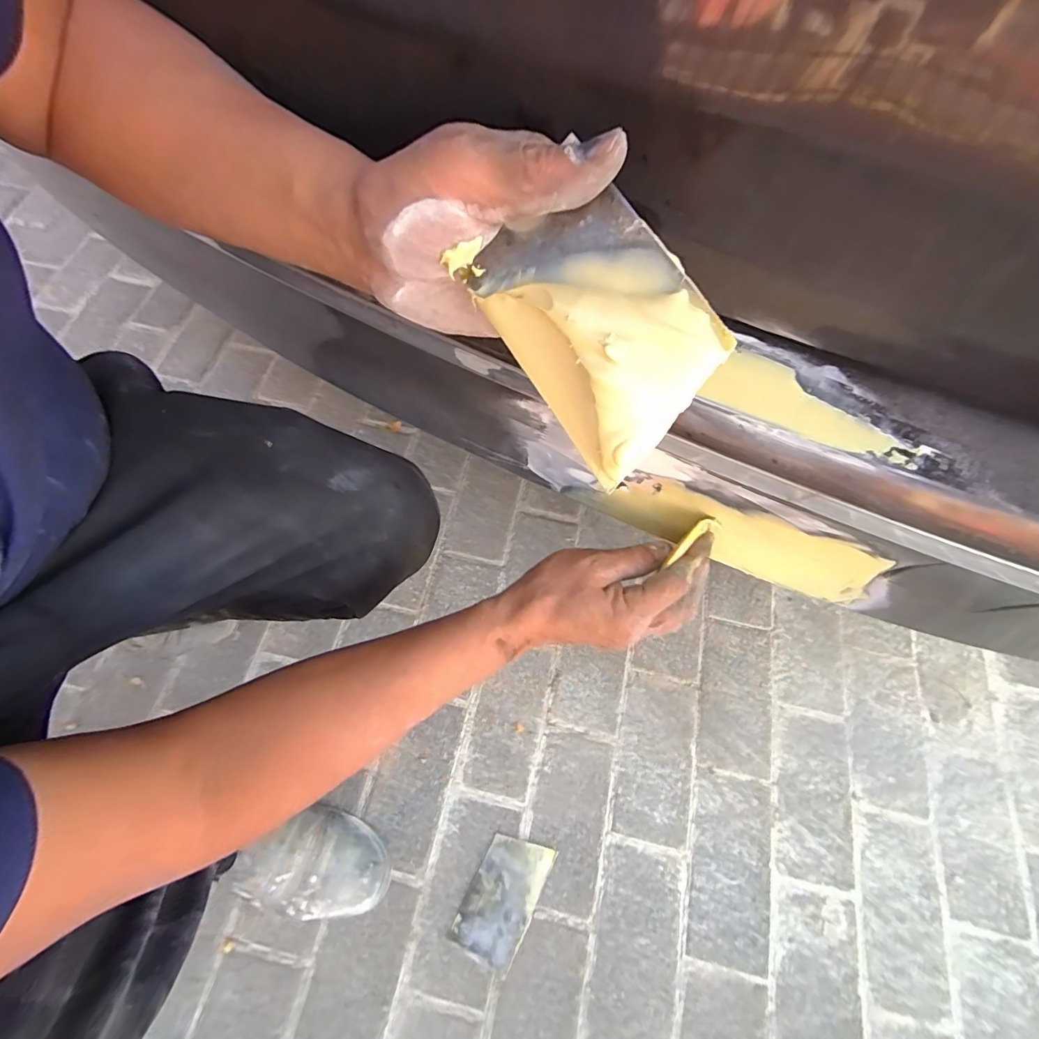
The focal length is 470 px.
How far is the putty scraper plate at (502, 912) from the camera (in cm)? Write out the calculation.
Endpoints: (528, 841), (476, 960)
Physical span ≈ 15.0 cm
Apparent span = sqrt((528 - 476)^2 + (960 - 841)^2) = 130 px
Distance = focal length * physical span / apparent span = 470 * 15.0 / 130 = 54.2 cm
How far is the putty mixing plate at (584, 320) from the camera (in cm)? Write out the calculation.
Endpoints: (511, 222), (664, 439)
Physical span ≈ 11.2 cm
Apparent span = sqrt((664 - 511)^2 + (439 - 222)^2) = 266 px
Distance = focal length * physical span / apparent span = 470 * 11.2 / 266 = 19.8 cm
